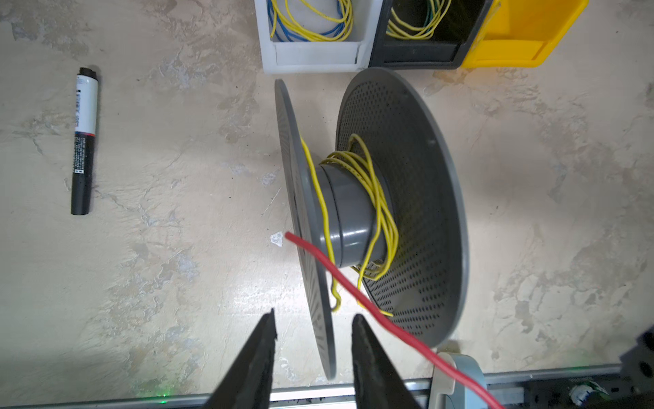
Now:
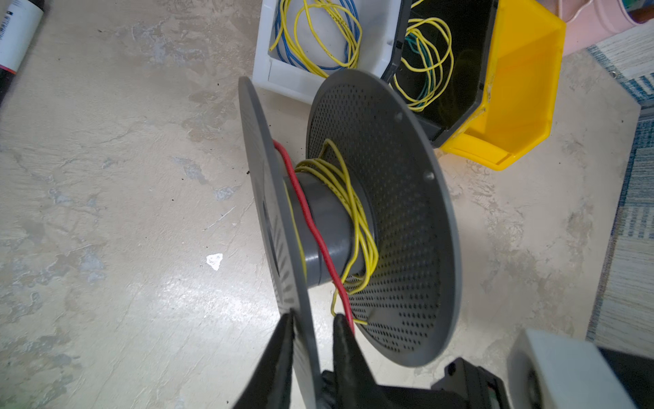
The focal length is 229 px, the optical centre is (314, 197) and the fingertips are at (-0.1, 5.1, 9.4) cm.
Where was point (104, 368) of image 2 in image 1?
[219, 344]
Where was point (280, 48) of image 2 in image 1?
[277, 31]
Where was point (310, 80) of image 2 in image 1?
[312, 49]
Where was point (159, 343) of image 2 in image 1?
[253, 317]
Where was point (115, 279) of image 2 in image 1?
[207, 273]
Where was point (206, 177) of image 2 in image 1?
[250, 170]
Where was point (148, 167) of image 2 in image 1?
[203, 177]
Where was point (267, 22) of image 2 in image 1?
[262, 14]
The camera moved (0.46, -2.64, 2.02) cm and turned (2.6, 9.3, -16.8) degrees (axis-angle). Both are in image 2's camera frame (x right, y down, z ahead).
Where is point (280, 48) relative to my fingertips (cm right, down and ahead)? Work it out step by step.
Same point in image 1: (277, 31)
Lens distortion: small, but non-square pixels can throw off triangulation
Estimated depth ≈ 24.4 cm
Right of the camera ≈ -3.6 cm
Down from the camera ≈ -14.8 cm
From the fingertips = (right, down, depth) − fingertips = (-3.6, -14.8, 24.4) − (-0.1, 5.1, 9.4) = (-3.5, -19.9, 15.0) cm
Would closing now pinch that exact spot? no
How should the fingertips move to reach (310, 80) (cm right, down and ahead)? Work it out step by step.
Same point in image 1: (312, 49)
Lens distortion: small, but non-square pixels can throw off triangulation
Estimated depth ≈ 23.2 cm
Right of the camera ≈ -0.3 cm
Down from the camera ≈ -11.1 cm
From the fingertips = (right, down, depth) − fingertips = (-0.3, -11.1, 23.2) − (-0.1, 5.1, 9.4) = (-0.2, -16.2, 13.8) cm
Would closing now pinch that exact spot? no
